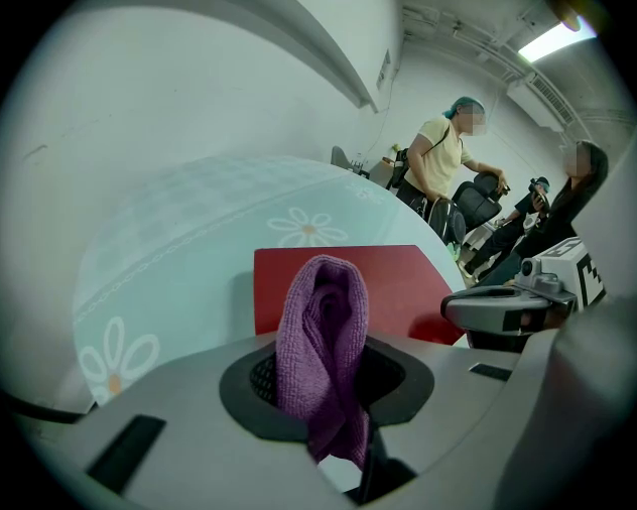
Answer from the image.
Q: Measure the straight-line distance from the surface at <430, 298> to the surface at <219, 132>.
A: 0.841 m
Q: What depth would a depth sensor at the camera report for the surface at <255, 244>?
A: 0.240 m
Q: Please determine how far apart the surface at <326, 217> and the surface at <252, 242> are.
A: 0.176 m
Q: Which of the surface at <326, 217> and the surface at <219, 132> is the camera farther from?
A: the surface at <219, 132>
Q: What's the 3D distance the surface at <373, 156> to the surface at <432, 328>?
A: 2.894 m
